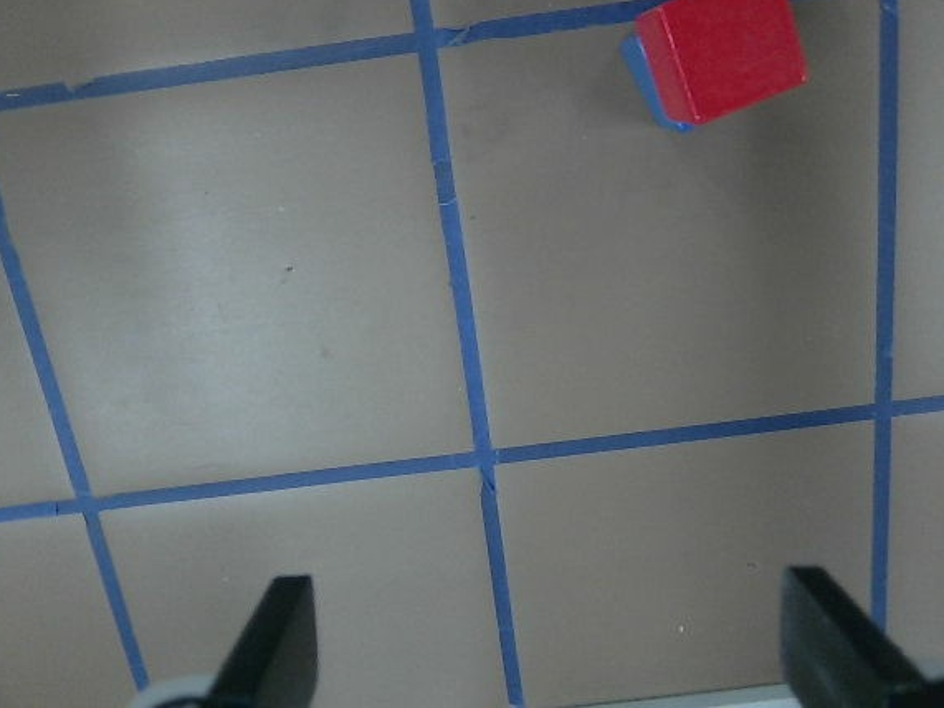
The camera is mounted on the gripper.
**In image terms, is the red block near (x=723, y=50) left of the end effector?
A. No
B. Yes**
A.

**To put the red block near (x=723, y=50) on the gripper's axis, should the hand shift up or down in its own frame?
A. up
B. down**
A.

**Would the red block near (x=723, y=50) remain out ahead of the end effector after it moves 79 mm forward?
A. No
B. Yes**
B.

